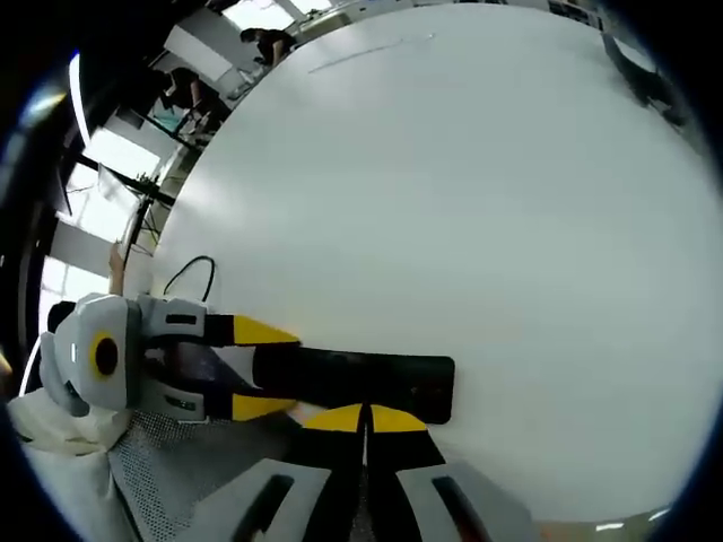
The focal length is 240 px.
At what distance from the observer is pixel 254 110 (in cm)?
44.5

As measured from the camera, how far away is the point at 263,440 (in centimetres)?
15.8

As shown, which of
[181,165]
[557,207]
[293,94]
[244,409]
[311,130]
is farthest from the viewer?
[181,165]

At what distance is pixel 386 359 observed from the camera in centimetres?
12.9

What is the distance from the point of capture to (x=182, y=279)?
0.331 meters

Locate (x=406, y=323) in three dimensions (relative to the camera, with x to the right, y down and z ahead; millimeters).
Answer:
(26, 21, 143)

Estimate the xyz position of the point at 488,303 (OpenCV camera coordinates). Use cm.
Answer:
(7.2, 0.8, 12.3)

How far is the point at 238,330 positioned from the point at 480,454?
0.565 ft

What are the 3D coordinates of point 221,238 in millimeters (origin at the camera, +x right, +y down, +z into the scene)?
(-197, -71, 284)

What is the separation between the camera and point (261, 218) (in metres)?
0.246

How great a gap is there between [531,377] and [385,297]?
4.08 inches

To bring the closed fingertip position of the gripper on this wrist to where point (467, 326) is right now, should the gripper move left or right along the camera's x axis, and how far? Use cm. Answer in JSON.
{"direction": "right", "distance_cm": 4.8}

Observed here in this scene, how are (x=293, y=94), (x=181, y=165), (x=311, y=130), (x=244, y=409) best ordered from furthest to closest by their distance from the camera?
(x=181, y=165), (x=293, y=94), (x=311, y=130), (x=244, y=409)

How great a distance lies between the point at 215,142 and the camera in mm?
537

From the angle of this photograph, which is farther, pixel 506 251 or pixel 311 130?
pixel 311 130

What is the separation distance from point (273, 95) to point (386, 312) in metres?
0.618

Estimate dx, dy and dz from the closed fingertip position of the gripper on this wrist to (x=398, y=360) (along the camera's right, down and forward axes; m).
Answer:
(0.008, -0.016, -0.002)

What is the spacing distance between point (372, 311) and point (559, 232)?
0.136 m

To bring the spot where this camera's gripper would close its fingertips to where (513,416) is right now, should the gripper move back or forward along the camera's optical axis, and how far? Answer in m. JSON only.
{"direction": "back", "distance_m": 0.028}

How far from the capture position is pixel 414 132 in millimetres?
179

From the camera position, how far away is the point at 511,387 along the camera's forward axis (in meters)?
0.105

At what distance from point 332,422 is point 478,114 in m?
0.249

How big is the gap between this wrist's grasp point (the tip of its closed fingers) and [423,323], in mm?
44

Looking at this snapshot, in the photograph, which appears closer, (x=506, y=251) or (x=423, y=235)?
(x=506, y=251)

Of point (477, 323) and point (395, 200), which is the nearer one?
point (477, 323)

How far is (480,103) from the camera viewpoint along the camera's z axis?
0.154m

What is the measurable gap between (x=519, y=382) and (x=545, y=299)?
49 millimetres
